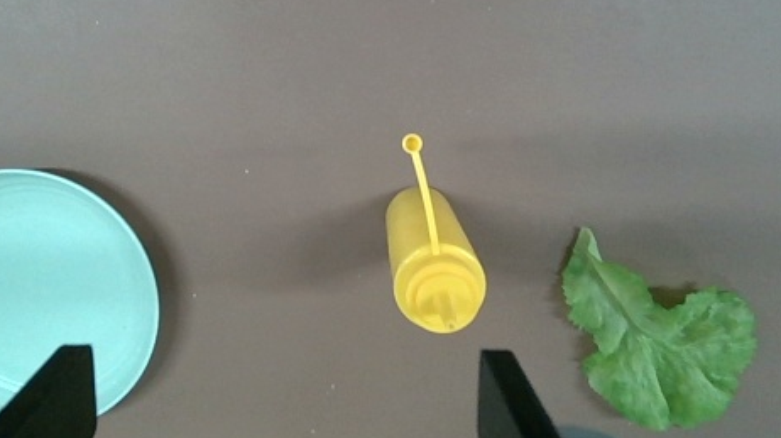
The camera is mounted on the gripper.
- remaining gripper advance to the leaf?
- about 28.9 centimetres
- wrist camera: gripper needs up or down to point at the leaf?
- down
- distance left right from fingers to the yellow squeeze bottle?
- 6.4 centimetres right
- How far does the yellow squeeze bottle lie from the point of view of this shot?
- about 32.6 centimetres
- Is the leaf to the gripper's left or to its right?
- right
